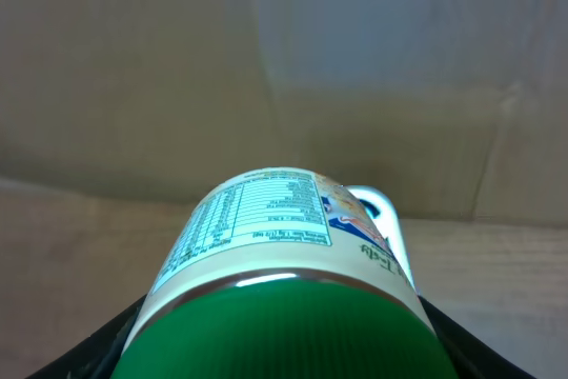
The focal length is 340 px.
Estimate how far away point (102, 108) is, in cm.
28.5
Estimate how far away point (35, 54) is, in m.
0.254
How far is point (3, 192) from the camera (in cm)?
44.1
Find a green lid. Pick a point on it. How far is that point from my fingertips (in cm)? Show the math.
Where the fingertips would meet: at (288, 313), depth ≈ 9.5 cm
Green lid: at (293, 327), depth ≈ 5.6 cm
Forward = object depth − fingertip depth = 5.6 − 9.5 = -3.9 cm
Right of the fingertips ≈ 0.1 cm
Down from the fingertips ≈ -1.2 cm
Straight-line distance = √(forward² + right² + down²) = √((-3.9)² + 0.1² + (-1.2)²) = 4.1 cm
